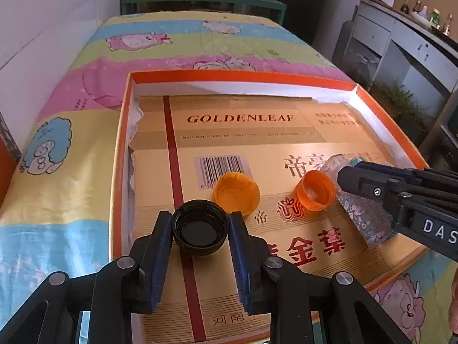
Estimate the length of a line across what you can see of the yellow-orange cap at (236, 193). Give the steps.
Physical size ≈ 3.1 cm
Edges: (219, 178), (255, 209)
Size in the image = √((255 − 219)² + (209 − 178)²) = 48 px
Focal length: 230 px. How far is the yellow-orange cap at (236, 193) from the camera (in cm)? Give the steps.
Distance from the camera = focal length × physical size / size in the image = 230 × 3.1 / 48 = 14.9 cm
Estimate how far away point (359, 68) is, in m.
1.259
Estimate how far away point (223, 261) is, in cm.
12.9
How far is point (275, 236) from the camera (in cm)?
14.2
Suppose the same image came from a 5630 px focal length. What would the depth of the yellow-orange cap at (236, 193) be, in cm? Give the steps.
Distance from the camera = focal length × physical size / size in the image = 5630 × 3.1 / 48 = 363.6 cm
